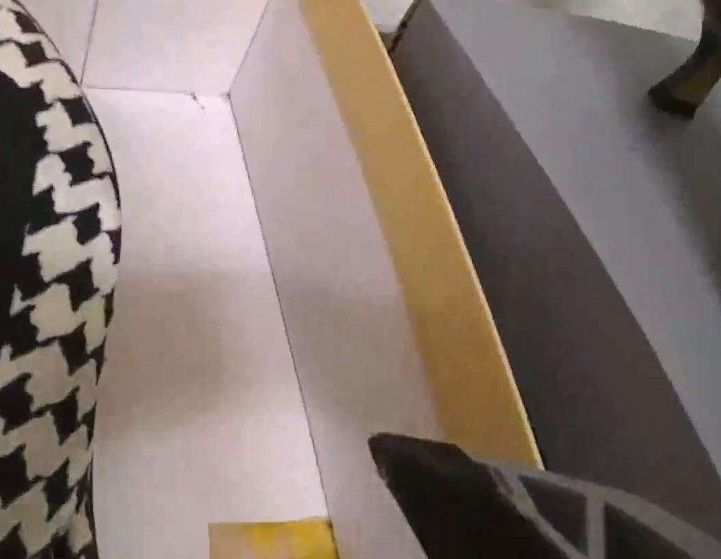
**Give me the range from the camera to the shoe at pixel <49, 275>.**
14 cm.

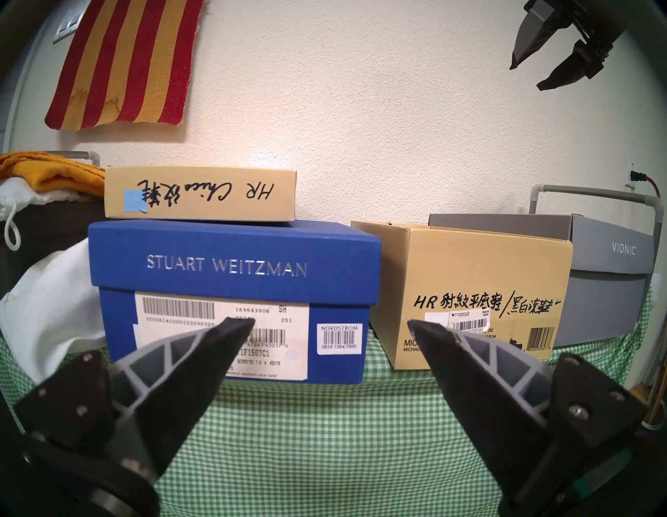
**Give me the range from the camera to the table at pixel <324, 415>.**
20 cm.

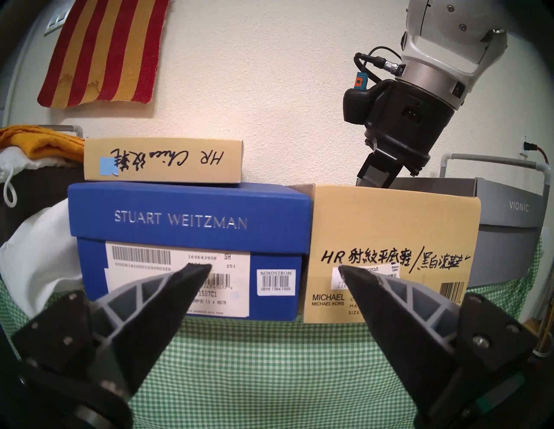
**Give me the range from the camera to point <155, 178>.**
18 cm.

